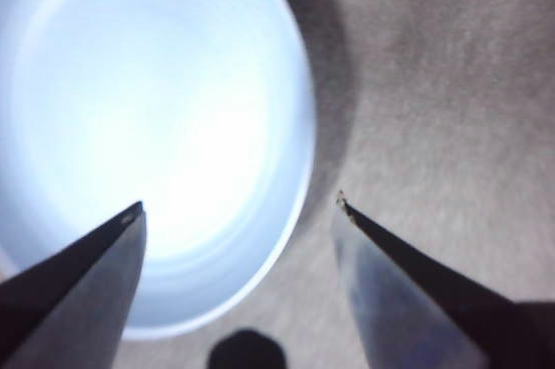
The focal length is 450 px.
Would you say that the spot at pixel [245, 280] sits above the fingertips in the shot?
no
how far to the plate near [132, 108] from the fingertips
12.9 cm
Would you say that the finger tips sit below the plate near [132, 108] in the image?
yes
